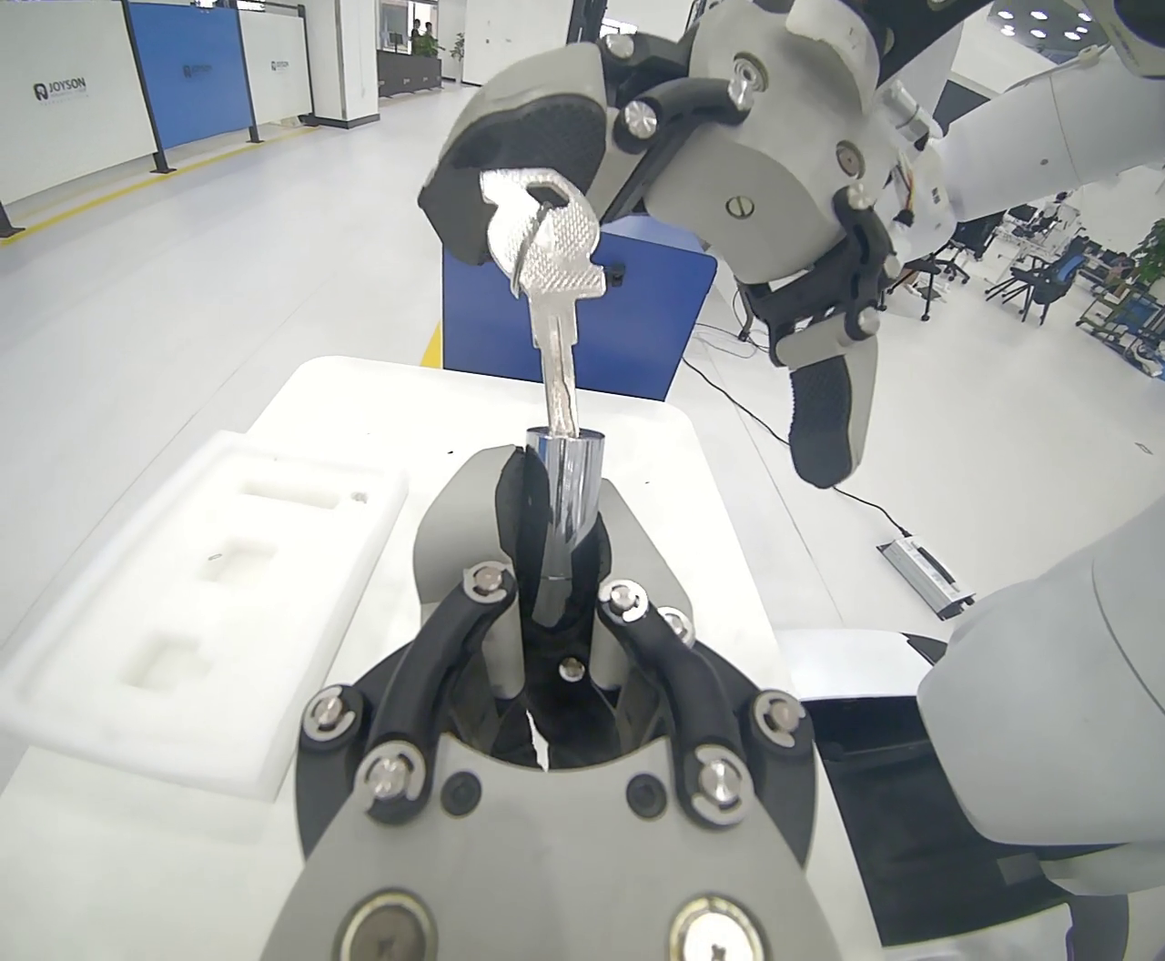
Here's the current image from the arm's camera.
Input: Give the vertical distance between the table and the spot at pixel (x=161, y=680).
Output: Its height is 0.028 m.
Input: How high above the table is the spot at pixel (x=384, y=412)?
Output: Its height is 0.000 m.
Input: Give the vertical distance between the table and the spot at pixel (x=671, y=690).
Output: It's 0.297 m up.
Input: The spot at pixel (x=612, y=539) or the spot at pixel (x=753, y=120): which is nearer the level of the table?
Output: The spot at pixel (x=612, y=539) is lower.
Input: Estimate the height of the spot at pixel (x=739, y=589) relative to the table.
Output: It's 0.000 m up.
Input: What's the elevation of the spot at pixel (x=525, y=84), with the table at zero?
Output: Its height is 0.365 m.
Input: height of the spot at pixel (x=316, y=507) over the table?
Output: Its height is 0.028 m.
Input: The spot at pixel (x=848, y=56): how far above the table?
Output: It's 0.390 m up.
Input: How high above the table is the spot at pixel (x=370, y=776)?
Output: It's 0.295 m up.
